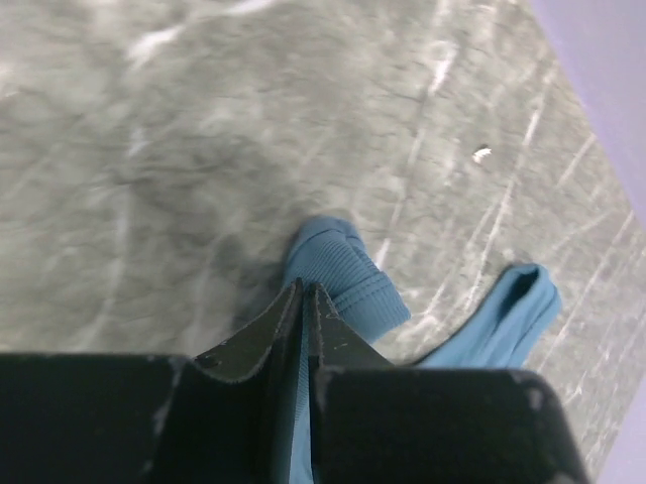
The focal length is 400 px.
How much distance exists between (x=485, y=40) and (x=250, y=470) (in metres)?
0.24

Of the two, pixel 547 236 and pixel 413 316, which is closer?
pixel 413 316

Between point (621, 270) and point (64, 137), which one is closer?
point (64, 137)

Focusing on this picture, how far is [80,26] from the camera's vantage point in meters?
0.12

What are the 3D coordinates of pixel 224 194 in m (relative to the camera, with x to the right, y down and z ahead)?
(-0.038, -0.020, 0.155)

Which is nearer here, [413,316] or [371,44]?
[371,44]

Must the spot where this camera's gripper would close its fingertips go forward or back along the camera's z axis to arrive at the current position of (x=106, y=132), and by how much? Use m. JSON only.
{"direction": "back", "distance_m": 0.022}

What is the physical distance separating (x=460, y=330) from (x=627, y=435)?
560mm

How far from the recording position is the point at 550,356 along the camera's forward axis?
1.240 feet

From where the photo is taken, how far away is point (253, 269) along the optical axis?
6.73 inches

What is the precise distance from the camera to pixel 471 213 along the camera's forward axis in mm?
250

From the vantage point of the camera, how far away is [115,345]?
0.14 metres

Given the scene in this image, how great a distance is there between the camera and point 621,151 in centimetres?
33.4

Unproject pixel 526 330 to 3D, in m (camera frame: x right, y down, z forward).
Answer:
(0.163, 0.068, 0.312)

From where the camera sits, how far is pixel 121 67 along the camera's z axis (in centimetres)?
12.6

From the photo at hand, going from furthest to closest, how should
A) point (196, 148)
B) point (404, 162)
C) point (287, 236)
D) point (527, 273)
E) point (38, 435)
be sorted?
1. point (527, 273)
2. point (404, 162)
3. point (287, 236)
4. point (196, 148)
5. point (38, 435)

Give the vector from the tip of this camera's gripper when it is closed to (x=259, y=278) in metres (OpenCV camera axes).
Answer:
(-0.021, -0.003, 0.024)

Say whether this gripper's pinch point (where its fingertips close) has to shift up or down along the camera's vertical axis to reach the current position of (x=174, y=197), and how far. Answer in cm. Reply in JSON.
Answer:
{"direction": "up", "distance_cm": 3.5}

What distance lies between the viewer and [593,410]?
1.638 feet

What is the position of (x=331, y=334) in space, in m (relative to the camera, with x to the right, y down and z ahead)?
(0.002, 0.021, 0.094)

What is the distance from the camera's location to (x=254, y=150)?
0.519ft

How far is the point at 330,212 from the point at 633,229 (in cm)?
41.0

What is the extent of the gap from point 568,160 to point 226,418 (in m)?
0.34

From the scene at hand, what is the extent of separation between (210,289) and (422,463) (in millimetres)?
143

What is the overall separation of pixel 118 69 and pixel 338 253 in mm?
102

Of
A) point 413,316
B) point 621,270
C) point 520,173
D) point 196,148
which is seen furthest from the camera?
point 621,270

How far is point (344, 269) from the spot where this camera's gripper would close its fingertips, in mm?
22
